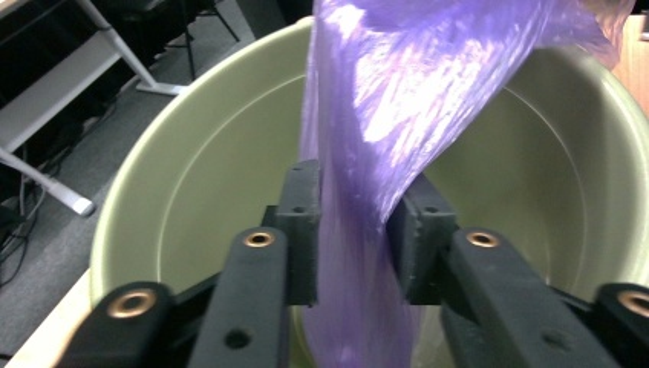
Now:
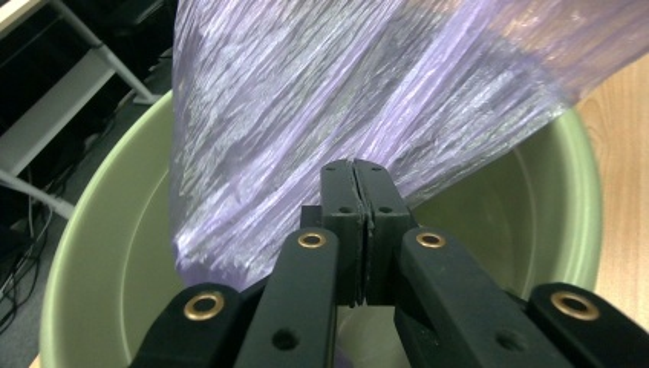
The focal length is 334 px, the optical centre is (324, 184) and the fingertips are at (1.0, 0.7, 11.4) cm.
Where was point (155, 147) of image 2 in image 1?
[194, 121]
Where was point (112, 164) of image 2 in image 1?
[152, 137]
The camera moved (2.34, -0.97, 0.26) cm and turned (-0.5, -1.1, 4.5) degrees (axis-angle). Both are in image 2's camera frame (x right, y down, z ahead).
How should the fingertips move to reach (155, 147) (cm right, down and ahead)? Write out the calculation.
Match in image 1: (194, 121)
Lens distortion: small
Without the rotation = (194, 121) rotated by (0.5, 1.1, -4.5) degrees = (197, 129)
Shift in x = 197 - 155 = 42 px
Pixels from centre = 197 - 324 = -127 px
Depth = (focal length * move right - pixels from centre * move ahead) / shift = (334 * 2.34 - (-127) * 0.26) / 42 = (781.56 - (-33.02)) / 42 = 814.58 / 42 = 19.4 cm
Right of the camera = (x - centre x) * depth / focal length = (155 - 324) * 19.4 / 334 = -9.8 cm
Down from the camera = (y - centre y) * depth / focal length = (147 - 184) * 19.4 / 334 = -2.1 cm
Offset = (right, down, depth) - fingertips = (-9.8, -2.1, 19.4) - (1.0, 0.7, 11.4) = (-10.8, -2.8, 8.0) cm
Between the fingers? no
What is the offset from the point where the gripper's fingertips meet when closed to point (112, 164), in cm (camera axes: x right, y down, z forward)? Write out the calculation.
Match in image 1: (152, 137)
Lens distortion: small
Without the rotation = (152, 137) rotated by (0.5, 1.1, -4.5) degrees = (157, 148)
Shift in x = 157 - 112 = 45 px
Pixels from centre = 157 - 324 = -167 px
Depth = (focal length * move right - pixels from centre * move ahead) / shift = (334 * 2.34 - (-167) * 0.26) / 45 = (781.56 - (-43.42)) / 45 = 824.98 / 45 = 18.3 cm
Right of the camera ~ -11.8 cm
Down from the camera ~ -1.1 cm
Offset = (right, down, depth) - fingertips = (-11.8, -1.1, 18.3) - (1.0, 0.7, 11.4) = (-12.8, -1.8, 6.9) cm
Between the fingers? no
